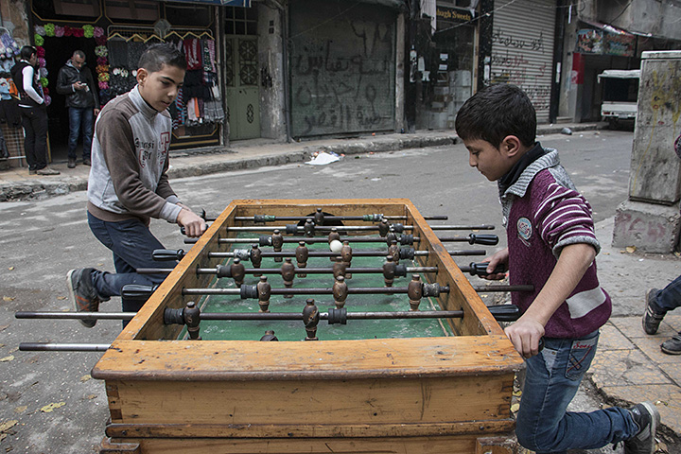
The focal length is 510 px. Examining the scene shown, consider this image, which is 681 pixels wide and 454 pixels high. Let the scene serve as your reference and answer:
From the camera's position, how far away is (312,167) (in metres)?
10.7

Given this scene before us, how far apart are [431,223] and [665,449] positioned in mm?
4065

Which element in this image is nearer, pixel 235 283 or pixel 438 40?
pixel 235 283

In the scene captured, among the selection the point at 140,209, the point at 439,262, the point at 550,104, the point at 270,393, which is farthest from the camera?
the point at 550,104

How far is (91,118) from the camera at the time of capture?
383 inches

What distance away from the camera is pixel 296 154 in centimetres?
1154

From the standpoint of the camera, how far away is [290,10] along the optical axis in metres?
12.6

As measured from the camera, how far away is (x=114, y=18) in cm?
1009

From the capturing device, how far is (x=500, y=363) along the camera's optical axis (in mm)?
1408

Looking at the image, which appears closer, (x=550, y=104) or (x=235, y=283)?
(x=235, y=283)

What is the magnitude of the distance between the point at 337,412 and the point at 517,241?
1108mm

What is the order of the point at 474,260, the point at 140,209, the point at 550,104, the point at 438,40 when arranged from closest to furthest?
1. the point at 140,209
2. the point at 474,260
3. the point at 438,40
4. the point at 550,104

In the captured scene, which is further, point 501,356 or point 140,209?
point 140,209

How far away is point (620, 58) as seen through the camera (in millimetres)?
21984

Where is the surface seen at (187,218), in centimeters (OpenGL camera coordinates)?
(-87, 5, -291)

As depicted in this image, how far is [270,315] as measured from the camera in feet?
6.20

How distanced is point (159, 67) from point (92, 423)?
2053 millimetres

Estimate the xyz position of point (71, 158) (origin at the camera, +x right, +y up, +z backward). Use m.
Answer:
(-5.06, 1.29, -9.59)

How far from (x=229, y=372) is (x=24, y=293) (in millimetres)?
3985

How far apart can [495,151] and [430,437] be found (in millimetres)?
1068

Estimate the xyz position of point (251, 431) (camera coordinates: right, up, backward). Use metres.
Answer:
(-0.25, -0.58, -1.43)

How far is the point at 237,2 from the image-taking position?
11141mm

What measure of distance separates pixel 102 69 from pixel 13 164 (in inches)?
96.3
